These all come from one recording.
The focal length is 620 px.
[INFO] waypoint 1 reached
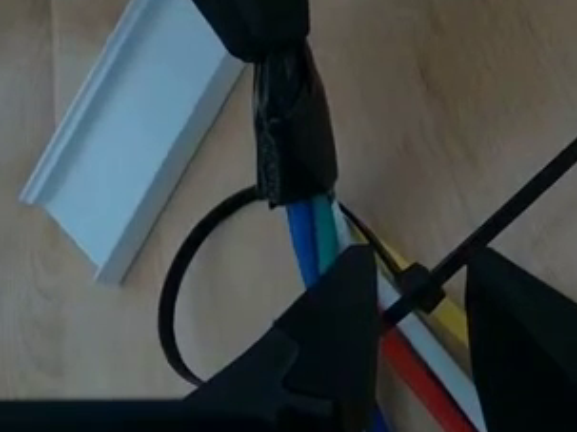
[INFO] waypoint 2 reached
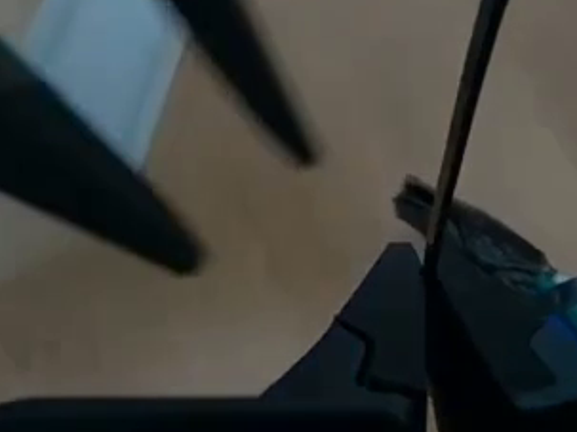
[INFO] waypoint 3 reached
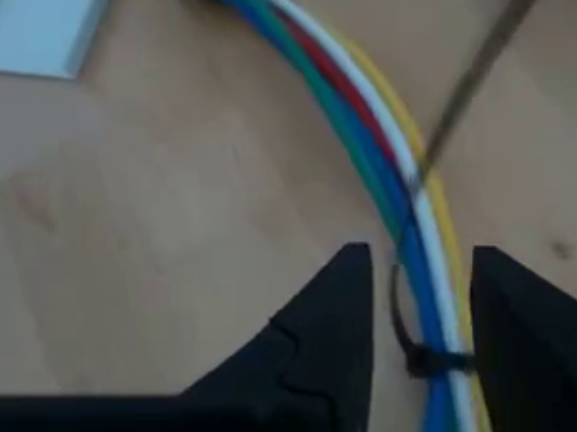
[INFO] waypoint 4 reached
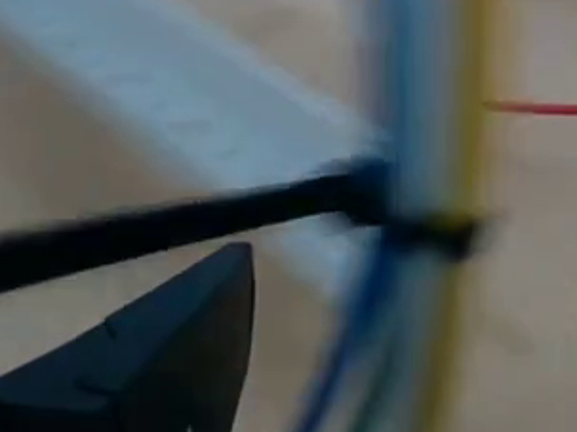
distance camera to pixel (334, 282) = 25.7 centimetres
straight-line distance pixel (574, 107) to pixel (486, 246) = 8.7 centimetres
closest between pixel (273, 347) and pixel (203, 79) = pixel (273, 347)
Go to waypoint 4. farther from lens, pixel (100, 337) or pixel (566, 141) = pixel (566, 141)
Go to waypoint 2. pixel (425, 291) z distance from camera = 8.7 centimetres
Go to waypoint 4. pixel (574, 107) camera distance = 28.0 centimetres
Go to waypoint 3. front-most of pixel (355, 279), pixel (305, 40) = pixel (355, 279)
